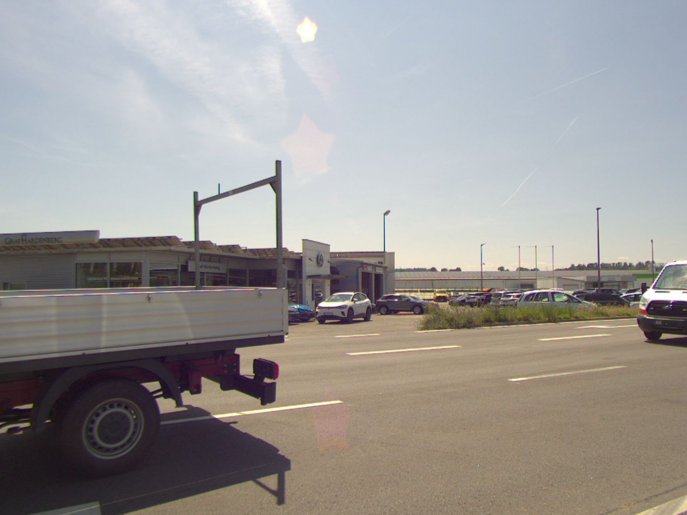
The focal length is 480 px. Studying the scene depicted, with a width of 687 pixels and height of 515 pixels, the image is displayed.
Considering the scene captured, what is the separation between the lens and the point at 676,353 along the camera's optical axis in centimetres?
999

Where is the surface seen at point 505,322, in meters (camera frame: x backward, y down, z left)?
(-17.20, 2.21, -5.78)

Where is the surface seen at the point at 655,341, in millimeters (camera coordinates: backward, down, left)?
(-12144, 2017, -7845)

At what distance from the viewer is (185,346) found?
3892mm

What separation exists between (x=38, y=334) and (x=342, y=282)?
4019 centimetres

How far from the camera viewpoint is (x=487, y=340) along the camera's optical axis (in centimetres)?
1205

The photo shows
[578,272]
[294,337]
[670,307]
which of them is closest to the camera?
[294,337]

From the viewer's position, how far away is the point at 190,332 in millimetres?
3903

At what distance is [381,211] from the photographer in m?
53.0

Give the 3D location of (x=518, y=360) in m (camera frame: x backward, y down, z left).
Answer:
(-9.18, 1.88, -3.34)

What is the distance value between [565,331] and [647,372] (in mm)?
6443

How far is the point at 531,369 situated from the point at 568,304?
1335 centimetres

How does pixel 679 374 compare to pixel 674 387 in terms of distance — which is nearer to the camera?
pixel 674 387

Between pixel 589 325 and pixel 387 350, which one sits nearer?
pixel 387 350

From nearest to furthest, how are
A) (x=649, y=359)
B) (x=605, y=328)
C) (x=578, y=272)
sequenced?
(x=649, y=359)
(x=605, y=328)
(x=578, y=272)

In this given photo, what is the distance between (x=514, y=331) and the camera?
14.0 metres

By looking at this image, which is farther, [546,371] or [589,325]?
[589,325]

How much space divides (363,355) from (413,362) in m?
1.33

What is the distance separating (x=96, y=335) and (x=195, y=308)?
2.50 feet

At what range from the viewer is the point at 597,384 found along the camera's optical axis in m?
6.83

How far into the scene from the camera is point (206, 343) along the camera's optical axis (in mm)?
3982

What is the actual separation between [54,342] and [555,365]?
7.85 m

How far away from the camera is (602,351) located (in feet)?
33.3
